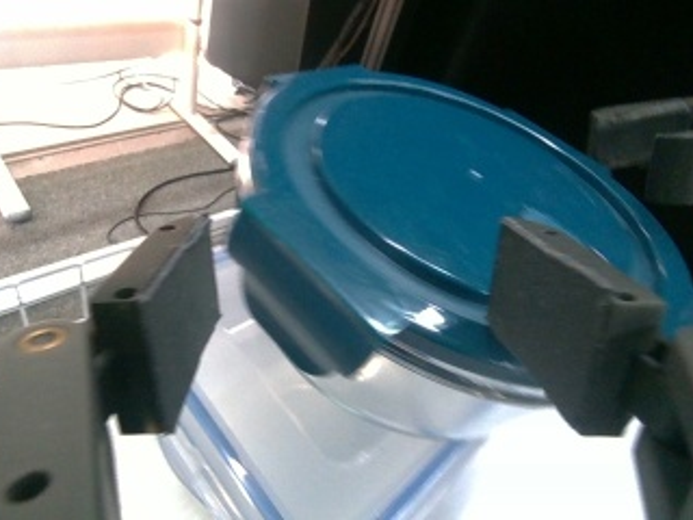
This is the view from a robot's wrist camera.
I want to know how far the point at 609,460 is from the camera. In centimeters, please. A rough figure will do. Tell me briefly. Roughly 53 centimeters from the viewpoint.
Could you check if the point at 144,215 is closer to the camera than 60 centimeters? no
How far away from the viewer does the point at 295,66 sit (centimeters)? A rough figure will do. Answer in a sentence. It's about 143 centimeters away.
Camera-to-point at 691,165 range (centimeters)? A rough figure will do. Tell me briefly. About 16 centimeters from the camera.
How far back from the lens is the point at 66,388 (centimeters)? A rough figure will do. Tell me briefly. Close to 6 centimeters.
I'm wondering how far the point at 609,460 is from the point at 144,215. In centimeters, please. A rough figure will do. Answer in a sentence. It's about 135 centimeters.
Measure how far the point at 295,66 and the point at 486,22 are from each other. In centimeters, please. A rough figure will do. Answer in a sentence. The distance is about 59 centimeters.
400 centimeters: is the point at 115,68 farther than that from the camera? no
